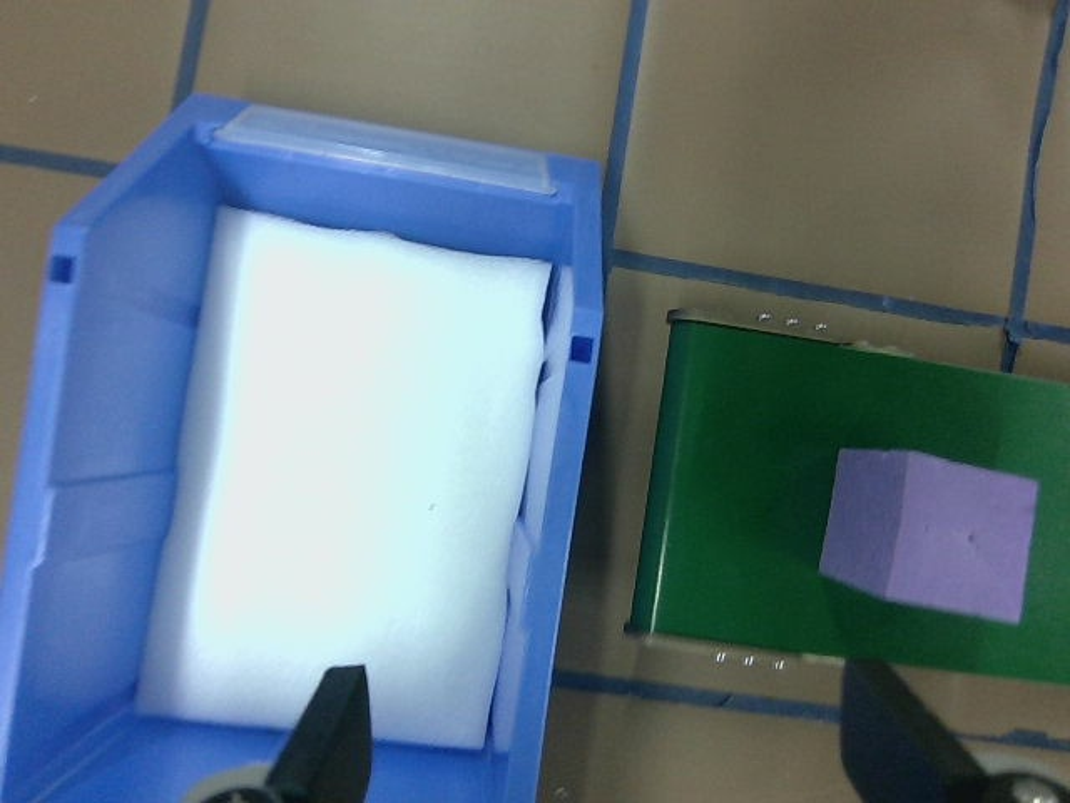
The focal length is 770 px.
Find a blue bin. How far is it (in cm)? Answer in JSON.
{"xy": [94, 489], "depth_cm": 30.9}
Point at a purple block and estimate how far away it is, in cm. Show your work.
Location: (927, 531)
Edge pixels: (917, 604), (944, 461)
Apparent size = sqrt((944 - 917)**2 + (604 - 461)**2) = 146 px
Actual size ~ 6.0 cm
Depth = focal length * actual size / apparent size = 770 * 6.0 / 146 = 31.6 cm
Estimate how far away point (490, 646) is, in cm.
39.1
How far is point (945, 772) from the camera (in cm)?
10.7
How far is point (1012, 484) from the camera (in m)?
0.33
